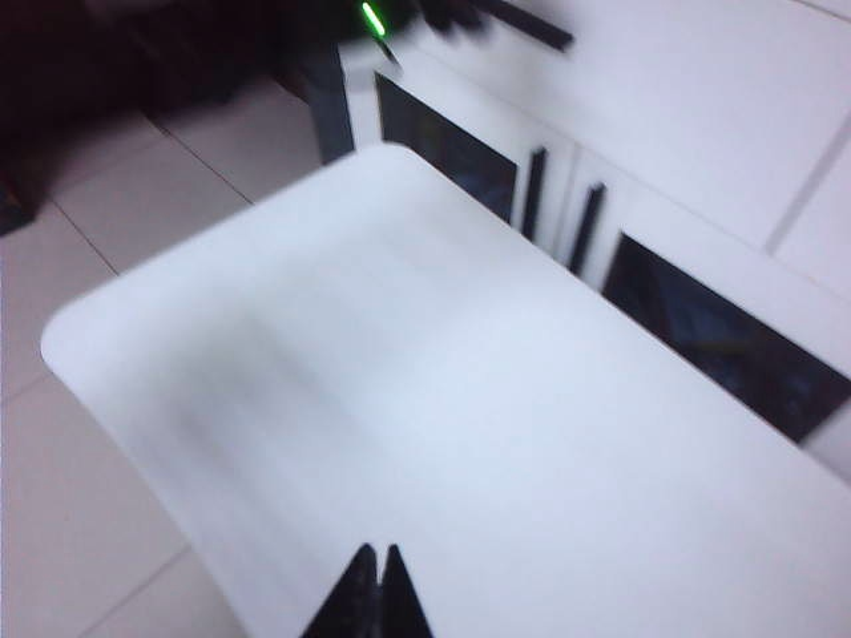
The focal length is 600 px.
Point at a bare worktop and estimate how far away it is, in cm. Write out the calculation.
Location: (439, 400)
Opposite edges: (72, 391), (722, 391)
Apparent size = 722 − 72 = 650 px
Real size ≈ 61.1 cm
Distance = focal length × real size / apparent size = 600 × 61.1 / 650 = 56.4 cm
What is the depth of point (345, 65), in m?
0.839
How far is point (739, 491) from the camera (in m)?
0.512
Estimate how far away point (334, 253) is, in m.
0.672
